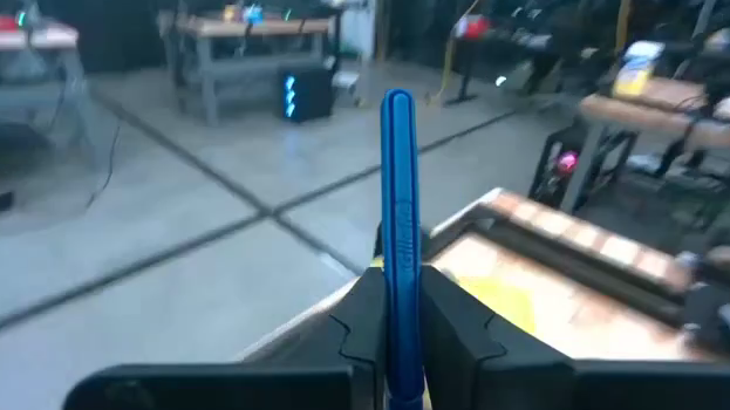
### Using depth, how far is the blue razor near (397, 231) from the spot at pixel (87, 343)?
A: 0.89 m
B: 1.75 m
B: 1.75 m

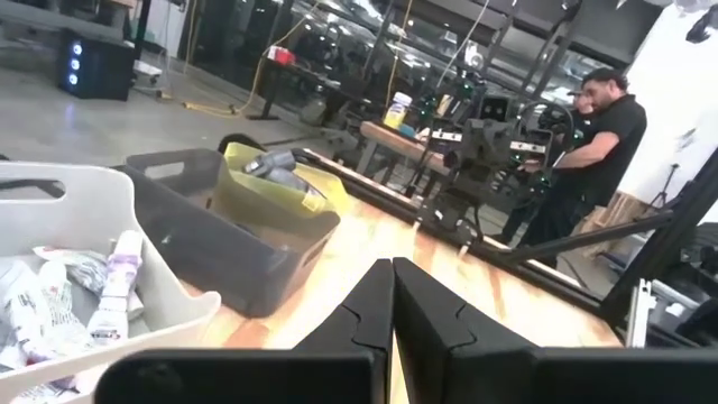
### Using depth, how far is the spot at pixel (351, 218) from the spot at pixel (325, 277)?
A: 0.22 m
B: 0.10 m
A: 0.22 m

